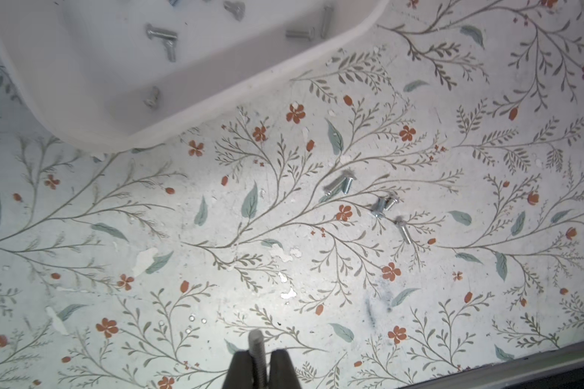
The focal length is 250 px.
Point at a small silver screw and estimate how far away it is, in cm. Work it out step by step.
Location: (291, 33)
Opposite edges: (285, 36), (314, 33)
Size in pixels = sqrt((314 - 285)^2 + (36 - 33)^2) = 29 px
Real size: about 2.5 cm
Depth = focal length * real size / size in pixels = 250 * 2.5 / 29 = 21.6 cm
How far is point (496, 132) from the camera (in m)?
0.232
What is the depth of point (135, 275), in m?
0.232
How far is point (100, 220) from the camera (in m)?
0.225
